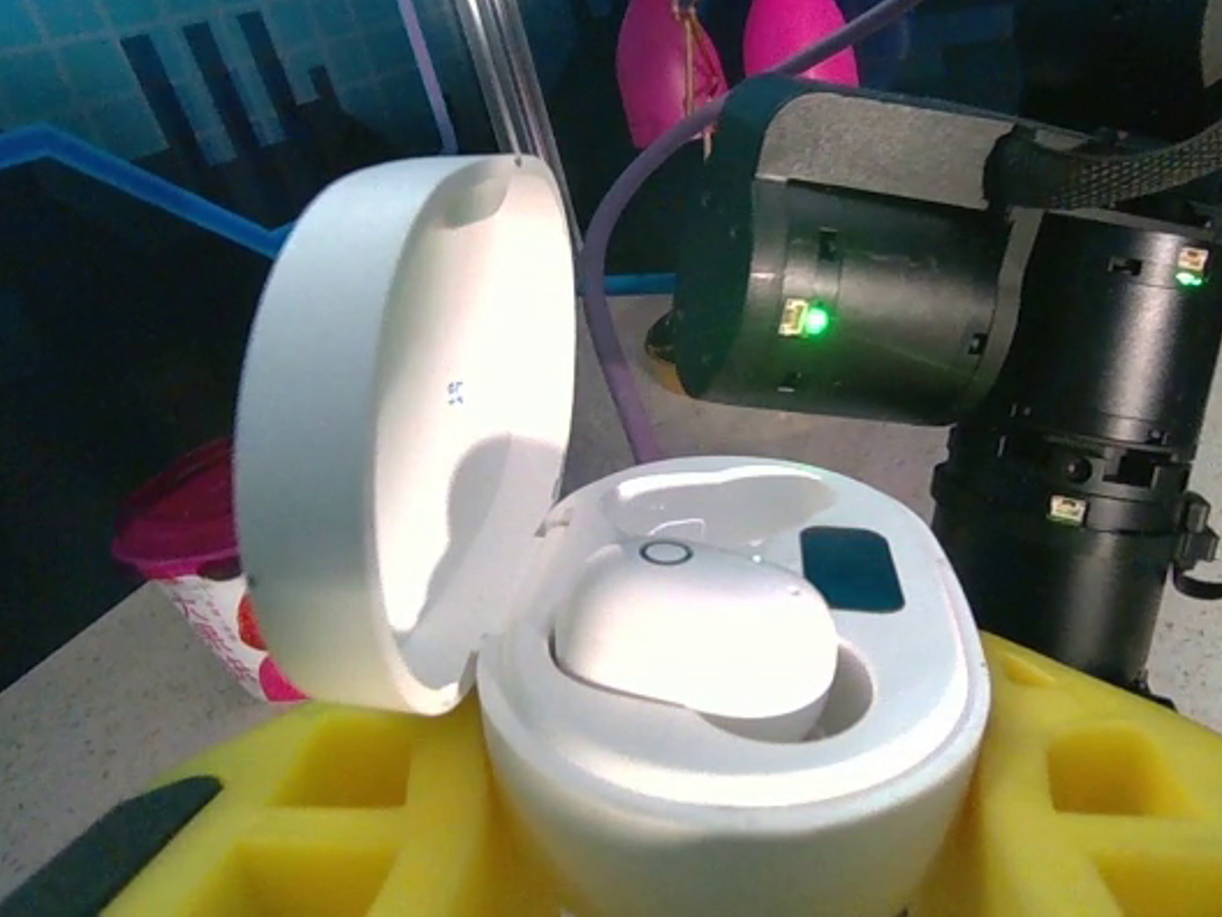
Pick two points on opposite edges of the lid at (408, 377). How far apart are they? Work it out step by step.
Real size: about 3.7 cm
Edges: (369, 704), (435, 159)
Size in pixels = sqrt((435 - 369)^2 + (704 - 159)^2) = 549 px
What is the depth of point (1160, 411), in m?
0.195
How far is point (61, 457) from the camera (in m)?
0.506
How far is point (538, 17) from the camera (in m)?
0.796
